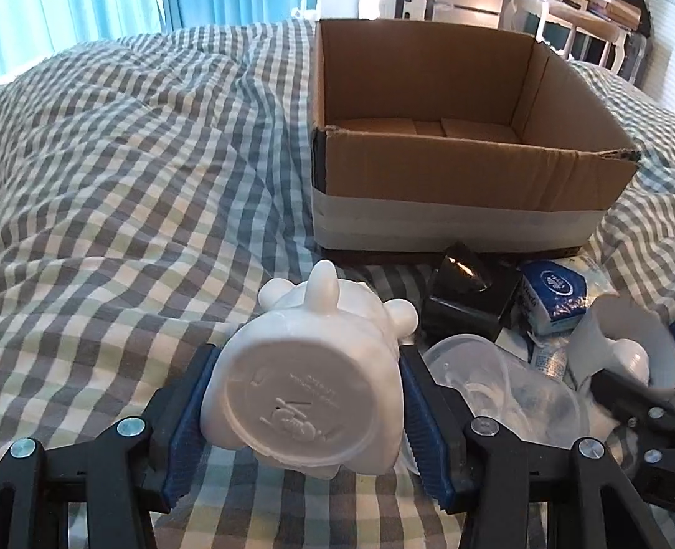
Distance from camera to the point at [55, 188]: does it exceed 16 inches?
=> no
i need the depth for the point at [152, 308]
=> Looks like 14.9 centimeters.
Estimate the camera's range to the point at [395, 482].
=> Roughly 13.2 centimeters from the viewpoint.
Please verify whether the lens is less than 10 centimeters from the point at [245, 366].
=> yes
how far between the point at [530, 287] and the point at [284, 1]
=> It comes to 231.8 centimeters.
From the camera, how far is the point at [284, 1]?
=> 183.4 centimeters or so.
